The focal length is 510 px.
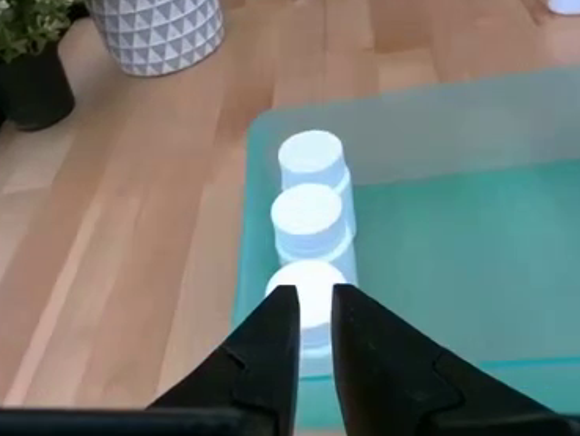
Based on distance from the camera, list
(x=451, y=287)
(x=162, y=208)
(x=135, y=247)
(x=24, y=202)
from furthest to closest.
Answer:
(x=24, y=202) → (x=162, y=208) → (x=135, y=247) → (x=451, y=287)

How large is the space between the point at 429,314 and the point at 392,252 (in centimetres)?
4.8

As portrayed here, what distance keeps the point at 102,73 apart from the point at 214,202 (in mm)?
281

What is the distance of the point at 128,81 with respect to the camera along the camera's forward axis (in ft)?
1.757

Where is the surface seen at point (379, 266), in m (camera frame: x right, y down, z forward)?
(0.053, 0.029, 0.310)

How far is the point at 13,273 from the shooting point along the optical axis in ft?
1.169

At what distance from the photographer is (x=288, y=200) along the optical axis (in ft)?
0.857

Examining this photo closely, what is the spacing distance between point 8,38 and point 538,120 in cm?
38.9

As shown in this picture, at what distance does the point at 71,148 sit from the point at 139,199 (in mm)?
120

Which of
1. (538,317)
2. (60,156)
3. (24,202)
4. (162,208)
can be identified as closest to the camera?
(538,317)

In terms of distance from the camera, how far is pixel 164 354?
11.37 inches

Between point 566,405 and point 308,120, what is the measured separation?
0.671 ft

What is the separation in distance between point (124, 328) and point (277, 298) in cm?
23.8

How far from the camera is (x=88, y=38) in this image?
632mm

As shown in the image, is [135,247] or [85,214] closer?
[135,247]

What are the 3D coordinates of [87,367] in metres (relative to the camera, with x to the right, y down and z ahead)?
(-0.119, 0.087, 0.289)

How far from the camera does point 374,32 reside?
51.6 cm

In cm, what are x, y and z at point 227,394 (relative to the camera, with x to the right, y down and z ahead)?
(-0.8, 2.1, 6.1)

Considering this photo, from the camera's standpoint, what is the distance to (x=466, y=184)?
34.7cm

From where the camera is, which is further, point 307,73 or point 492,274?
point 307,73

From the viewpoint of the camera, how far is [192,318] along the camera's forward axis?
11.98 inches

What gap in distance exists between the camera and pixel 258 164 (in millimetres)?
309

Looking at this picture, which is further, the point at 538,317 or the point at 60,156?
the point at 60,156
